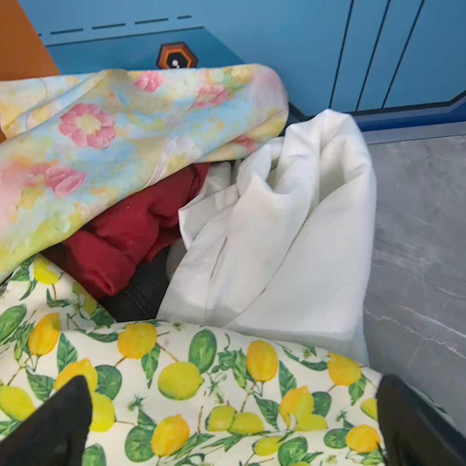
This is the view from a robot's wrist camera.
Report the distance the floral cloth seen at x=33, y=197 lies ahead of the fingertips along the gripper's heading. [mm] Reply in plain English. 146 millimeters forward.
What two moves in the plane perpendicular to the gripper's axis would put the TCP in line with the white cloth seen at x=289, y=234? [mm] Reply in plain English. Shift 42 millimeters right and 23 millimeters down.
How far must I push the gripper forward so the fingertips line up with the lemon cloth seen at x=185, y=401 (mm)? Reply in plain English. Something like 53 millimeters.
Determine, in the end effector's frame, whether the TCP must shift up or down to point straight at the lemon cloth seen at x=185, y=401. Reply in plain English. Go down.
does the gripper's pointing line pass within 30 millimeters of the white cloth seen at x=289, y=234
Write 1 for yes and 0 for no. 0
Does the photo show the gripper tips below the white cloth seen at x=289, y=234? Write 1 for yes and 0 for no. 1.
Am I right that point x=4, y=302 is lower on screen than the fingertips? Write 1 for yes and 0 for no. 0.
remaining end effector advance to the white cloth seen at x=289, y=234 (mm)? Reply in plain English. Approx. 129 millimeters.
